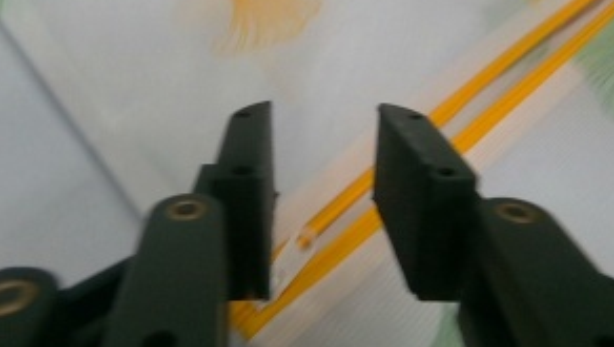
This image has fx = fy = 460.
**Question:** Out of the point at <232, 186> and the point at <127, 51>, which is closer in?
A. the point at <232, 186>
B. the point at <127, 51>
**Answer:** A

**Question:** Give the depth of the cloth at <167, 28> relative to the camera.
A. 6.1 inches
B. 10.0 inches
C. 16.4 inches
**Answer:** A

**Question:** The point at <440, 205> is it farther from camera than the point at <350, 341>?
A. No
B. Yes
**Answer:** A

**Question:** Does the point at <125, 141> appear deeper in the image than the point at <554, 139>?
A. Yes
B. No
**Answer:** B

